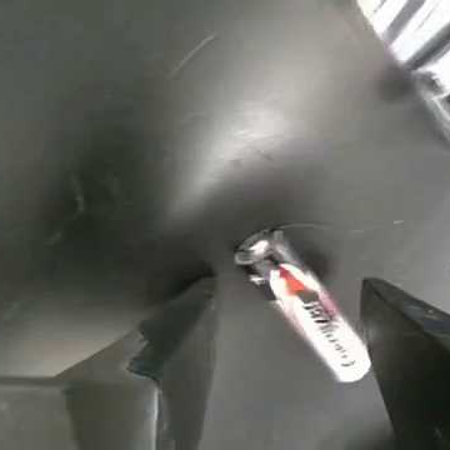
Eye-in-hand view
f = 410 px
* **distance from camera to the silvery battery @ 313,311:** 118 mm
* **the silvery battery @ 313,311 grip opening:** 14 mm
